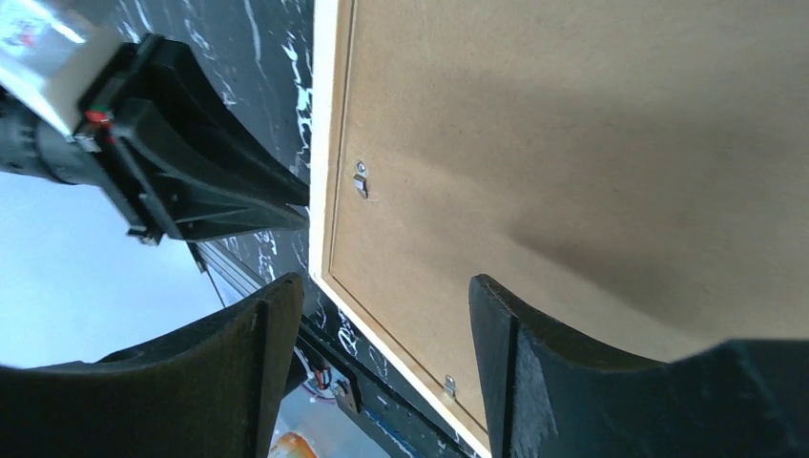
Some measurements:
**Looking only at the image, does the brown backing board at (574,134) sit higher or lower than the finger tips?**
higher

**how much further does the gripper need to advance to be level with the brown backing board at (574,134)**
0.027 m

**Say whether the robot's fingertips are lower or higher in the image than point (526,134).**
lower

